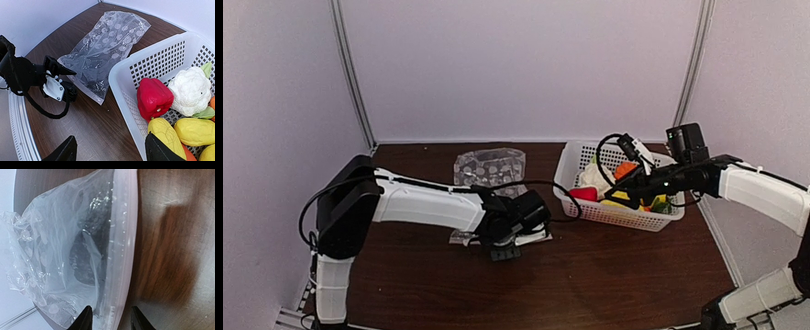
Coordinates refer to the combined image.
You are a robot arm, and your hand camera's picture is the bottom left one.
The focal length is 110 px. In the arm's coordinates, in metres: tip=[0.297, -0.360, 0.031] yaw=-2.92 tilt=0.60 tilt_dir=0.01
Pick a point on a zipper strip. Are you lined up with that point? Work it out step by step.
Zipper strip: at (122, 253)
Spot straight below the gripper: (116, 306)
Error right in the picture ≈ 0.003 m
Error up in the picture ≈ 0.053 m
Picture right, in the arm's axes = (cos(yaw), sin(yaw)) = (cos(-2.92), sin(-2.92)) = (-0.976, -0.220)
Picture up, in the arm's axes = (-sin(yaw), cos(yaw)) = (0.220, -0.976)
Move = error right × picture right + error up × picture up = 0.003 × (-0.976, -0.220) + 0.053 × (0.220, -0.976) = (0.009, -0.052) m
Target = tip + move = (0.297, -0.360) + (0.009, -0.052) = (0.306, -0.412) m
Distance to move = √(0.009² + (-0.052)²) = 0.053 m
Lined up (within 0.02 m)? 0.053 ≥ 0.02, so no
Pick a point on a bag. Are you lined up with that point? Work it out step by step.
Bag: at (67, 263)
Spot straight below the gripper: (116, 306)
Error right in the picture ≈ -0.064 m
Error up in the picture ≈ 0.031 m
Picture right, in the arm's axes = (cos(yaw), sin(yaw)) = (cos(-2.92), sin(-2.92)) = (-0.976, -0.220)
Picture up, in the arm's axes = (-sin(yaw), cos(yaw)) = (0.220, -0.976)
Move = error right × picture right + error up × picture up = -0.064 × (-0.976, -0.220) + 0.031 × (0.220, -0.976) = (0.069, -0.016) m
Target = tip + move = (0.297, -0.360) + (0.069, -0.016) = (0.366, -0.376) m
Distance to move = √(0.069² + (-0.016)²) = 0.071 m
Lined up (within 0.02 m)? 0.071 ≥ 0.02, so no
